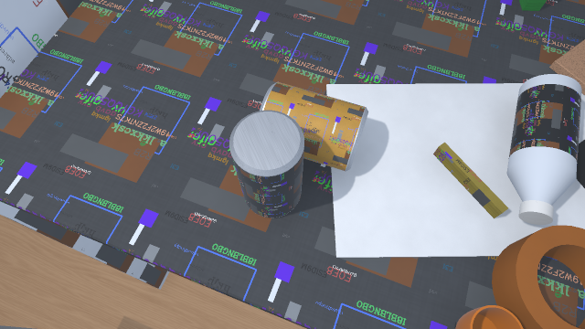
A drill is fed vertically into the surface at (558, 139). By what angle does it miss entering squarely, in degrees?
4°.
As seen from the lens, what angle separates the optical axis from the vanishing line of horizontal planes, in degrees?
65°.
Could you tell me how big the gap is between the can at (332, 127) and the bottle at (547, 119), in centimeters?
16.4 cm.
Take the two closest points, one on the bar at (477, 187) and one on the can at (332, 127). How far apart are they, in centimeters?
8.8 cm.
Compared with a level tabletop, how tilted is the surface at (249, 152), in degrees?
0°.
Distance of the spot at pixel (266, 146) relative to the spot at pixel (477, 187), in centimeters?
24.8 cm.
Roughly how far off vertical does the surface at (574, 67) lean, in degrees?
90°.
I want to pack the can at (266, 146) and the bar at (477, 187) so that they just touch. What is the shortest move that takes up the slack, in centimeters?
16.4 cm.
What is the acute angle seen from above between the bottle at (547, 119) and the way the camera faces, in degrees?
20°.
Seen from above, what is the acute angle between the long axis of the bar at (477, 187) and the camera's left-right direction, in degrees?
56°.
